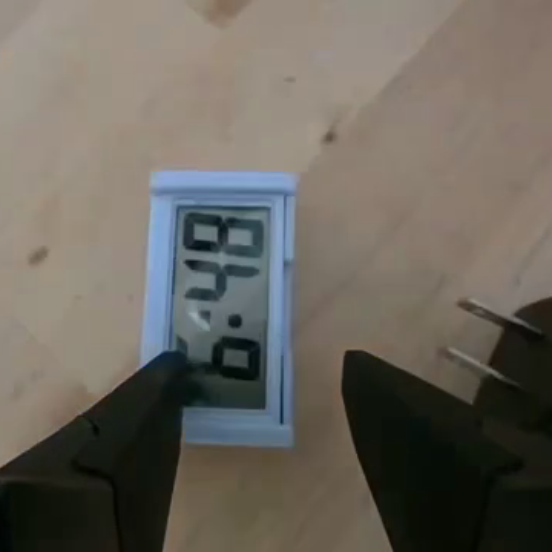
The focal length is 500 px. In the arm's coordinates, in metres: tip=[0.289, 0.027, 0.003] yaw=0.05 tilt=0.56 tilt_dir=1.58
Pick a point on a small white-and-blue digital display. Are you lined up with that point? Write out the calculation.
Small white-and-blue digital display: pixel (221, 308)
Going straight down, the gripper lands at: (258, 368)
Gap right in the image ≈ -0.008 m
Gap up in the image ≈ 0.014 m
Image right, in the arm's axes = (cos(yaw), sin(yaw)) = (cos(0.05), sin(0.05)) = (0.999, 0.050)
Image up, in the arm's axes = (-sin(yaw), cos(yaw)) = (-0.050, 0.999)
Move = gap right · image right + gap up · image up = -0.008 · (0.999, 0.050) + 0.014 · (-0.050, 0.999) = (-0.009, 0.014) m
New position = tip + move = (0.289, 0.027) + (-0.009, 0.014) = (0.280, 0.041) m
Distance to move = √((-0.009)² + 0.014²) = 0.017 m
Lined up (within 0.02 m)? 0.017 < 0.02, so yes
